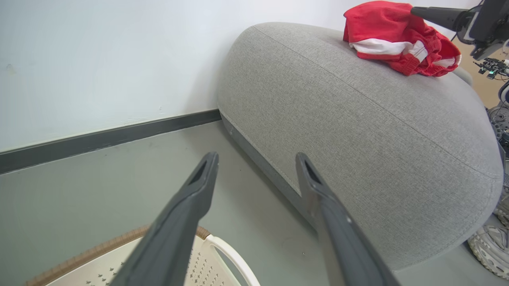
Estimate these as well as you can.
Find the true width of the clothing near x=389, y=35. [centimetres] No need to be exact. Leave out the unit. 8
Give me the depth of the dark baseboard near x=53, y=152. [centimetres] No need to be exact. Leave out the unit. 38
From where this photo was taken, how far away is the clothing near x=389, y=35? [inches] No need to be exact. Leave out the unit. 12
